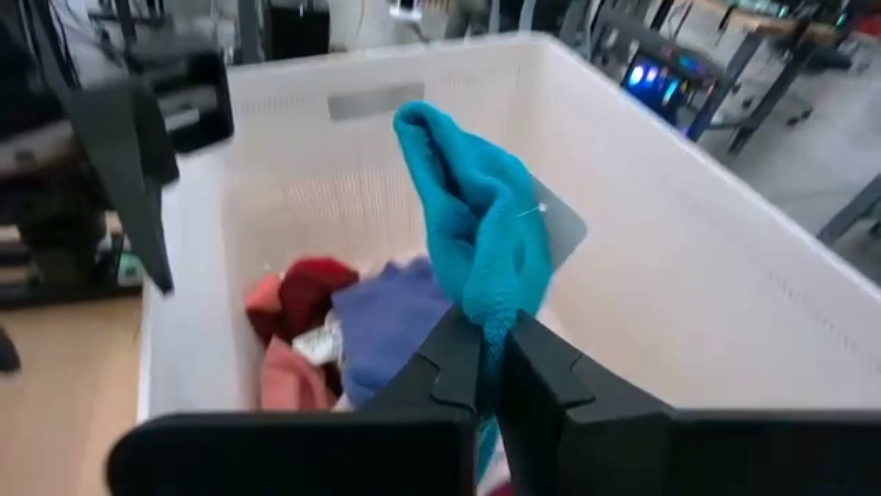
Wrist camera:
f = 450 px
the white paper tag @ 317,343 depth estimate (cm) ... 26.9
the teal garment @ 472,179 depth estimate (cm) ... 10.8
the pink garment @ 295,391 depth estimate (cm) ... 25.4
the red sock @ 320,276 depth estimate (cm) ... 32.8
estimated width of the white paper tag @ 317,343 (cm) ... 2.4
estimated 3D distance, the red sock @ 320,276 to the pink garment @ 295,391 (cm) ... 9.7
